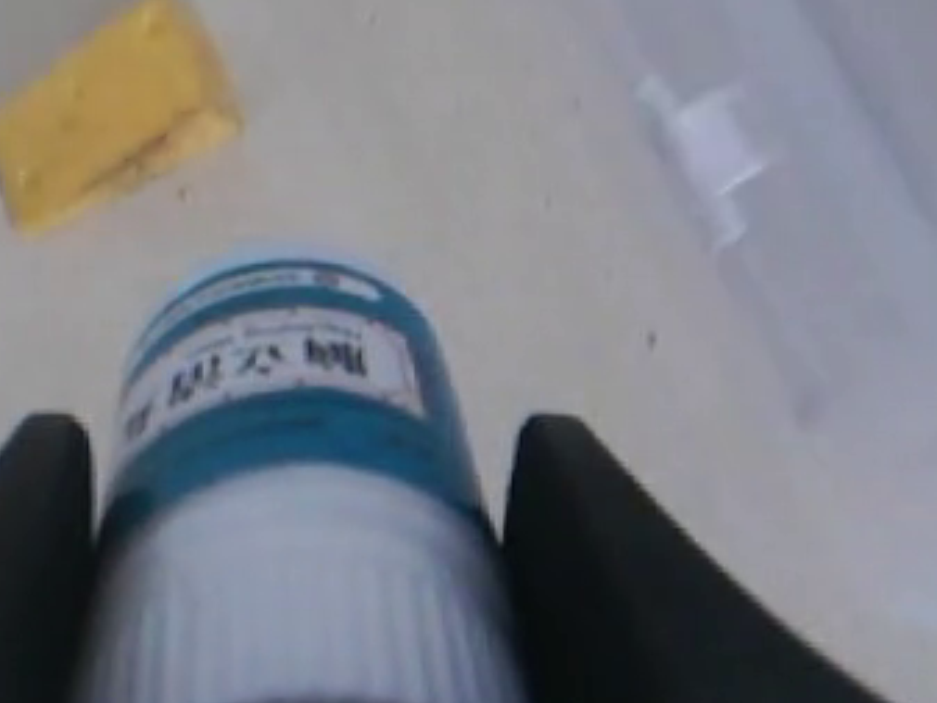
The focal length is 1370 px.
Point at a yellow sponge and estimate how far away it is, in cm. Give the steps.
Location: (140, 98)
Edge pixels: (73, 52), (138, 181)
Span in pixels = sqrt((138 - 73)**2 + (181 - 52)**2) = 144 px
True span ~ 3.9 cm
Distance = focal length * true span / span in pixels = 1370 * 3.9 / 144 = 37.1 cm
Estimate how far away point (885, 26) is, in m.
0.34
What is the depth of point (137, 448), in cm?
10.8
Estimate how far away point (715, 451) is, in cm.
39.5
